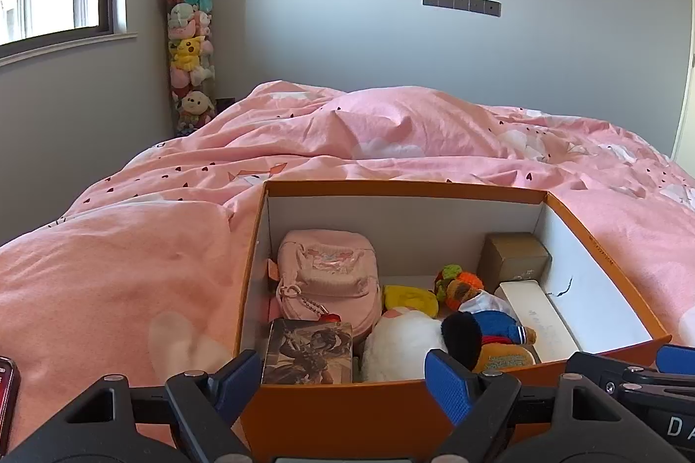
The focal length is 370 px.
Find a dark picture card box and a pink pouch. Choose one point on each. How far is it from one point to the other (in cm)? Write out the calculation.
Dark picture card box: pixel (309, 351), depth ≈ 24.2 cm
Pink pouch: pixel (325, 279), depth ≈ 30.0 cm
Difference across the image ≈ 4.7 cm
Depth difference = 30.0 - 24.2 = 5.8 cm
Straight-line distance = sqrt(difference across the image^2 + depth difference^2) = sqrt(4.7^2 + 5.8^2) = 7.5 cm
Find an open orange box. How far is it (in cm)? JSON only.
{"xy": [342, 410], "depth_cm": 17.2}
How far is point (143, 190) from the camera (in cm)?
45.5
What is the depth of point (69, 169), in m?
1.170
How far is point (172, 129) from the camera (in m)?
1.883
